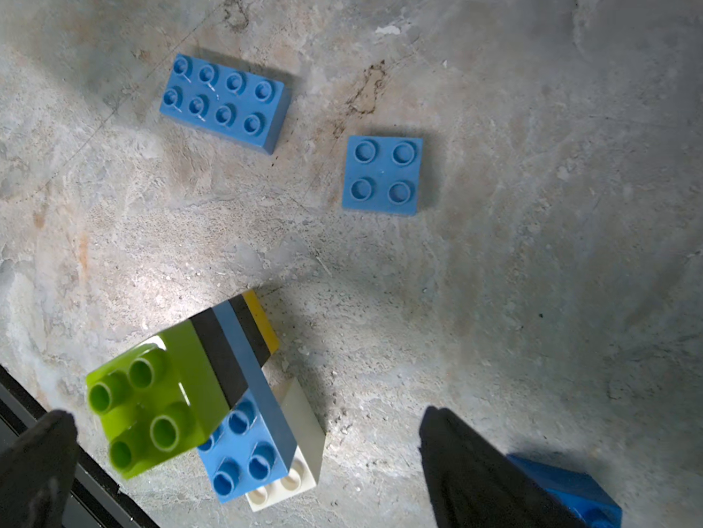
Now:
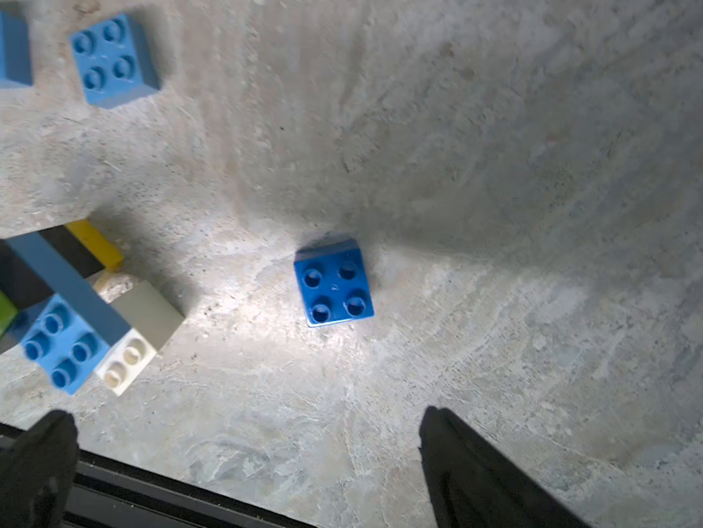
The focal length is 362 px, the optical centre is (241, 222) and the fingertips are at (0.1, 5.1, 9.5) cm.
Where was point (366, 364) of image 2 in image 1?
out of view
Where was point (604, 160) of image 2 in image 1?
out of view
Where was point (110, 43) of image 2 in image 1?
[396, 163]
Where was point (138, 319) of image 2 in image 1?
[300, 437]
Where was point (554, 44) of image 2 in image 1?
out of view
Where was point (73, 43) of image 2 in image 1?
[350, 144]
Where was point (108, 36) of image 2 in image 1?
[398, 156]
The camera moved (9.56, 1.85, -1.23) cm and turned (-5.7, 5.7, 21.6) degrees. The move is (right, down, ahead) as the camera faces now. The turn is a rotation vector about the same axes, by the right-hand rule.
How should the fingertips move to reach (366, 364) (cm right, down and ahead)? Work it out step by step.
Match in image 1: out of view, so can't triangulate
Estimated depth ≈ 19.6 cm
Right of the camera ≈ 6.7 cm
Down from the camera ≈ 7.2 cm
Offset = (right, down, depth) - fingertips = (6.7, 7.2, 19.6) - (0.1, 5.1, 9.5) = (6.6, 2.1, 10.1) cm
Is that point where the fingertips would close? no
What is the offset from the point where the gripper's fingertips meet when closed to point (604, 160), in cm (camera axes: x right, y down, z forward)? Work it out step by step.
Match in image 1: out of view, so can't triangulate
Estimated depth ≈ 16.5 cm
Right of the camera ≈ 16.6 cm
Down from the camera ≈ -2.6 cm
Offset = (right, down, depth) - fingertips = (16.6, -2.6, 16.5) - (0.1, 5.1, 9.5) = (16.5, -7.7, 7.0) cm
Is that point where the fingertips would close? no
